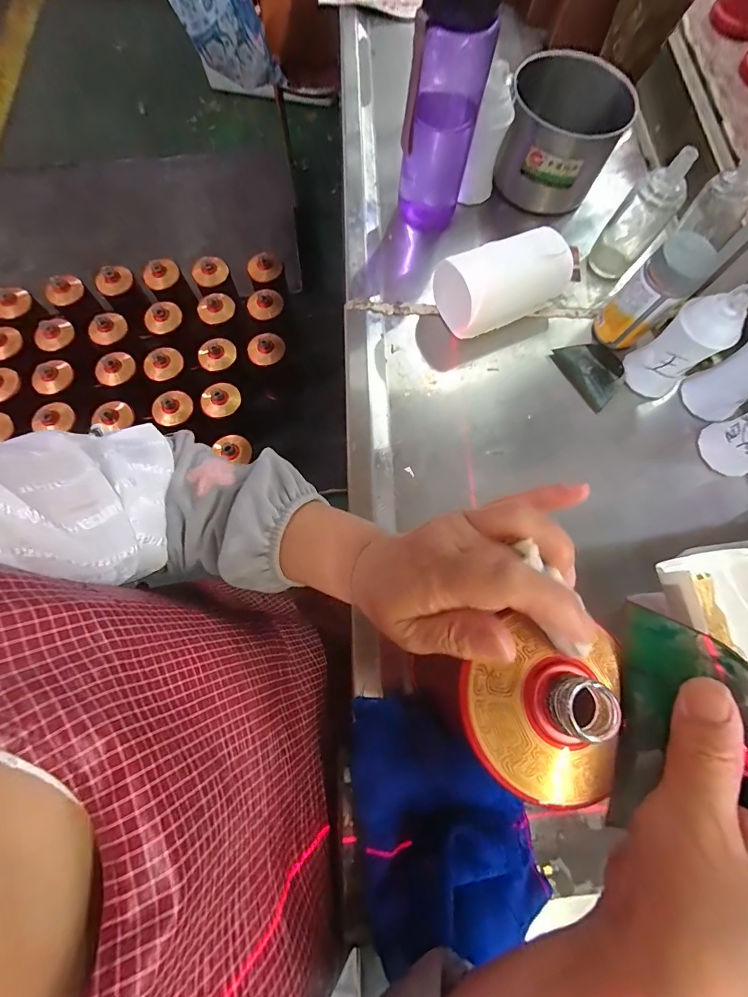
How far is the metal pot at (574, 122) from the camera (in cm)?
47.4
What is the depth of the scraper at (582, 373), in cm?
44.1
